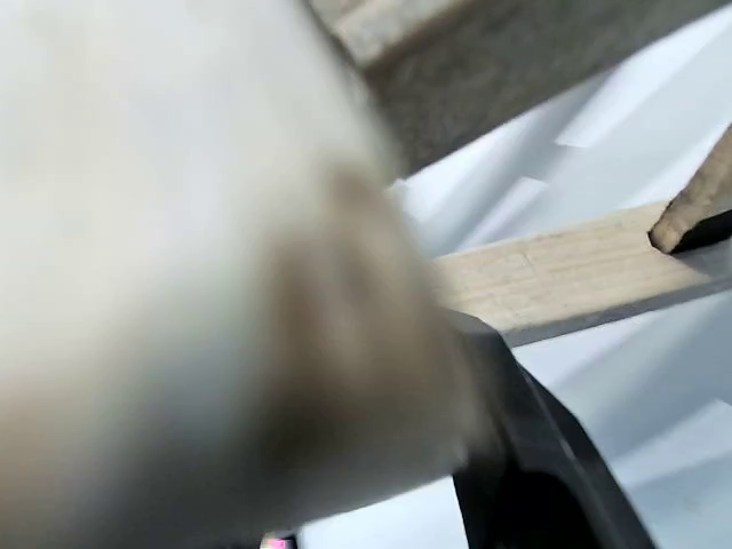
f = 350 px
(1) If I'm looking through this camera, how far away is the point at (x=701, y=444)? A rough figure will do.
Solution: 159 millimeters.
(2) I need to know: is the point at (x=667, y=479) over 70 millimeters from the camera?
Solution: Yes.
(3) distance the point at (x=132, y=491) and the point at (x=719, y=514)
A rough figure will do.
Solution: 223 millimeters.
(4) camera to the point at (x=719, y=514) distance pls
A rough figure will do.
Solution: 146 millimeters.
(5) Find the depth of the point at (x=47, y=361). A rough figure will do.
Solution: 39 millimeters.
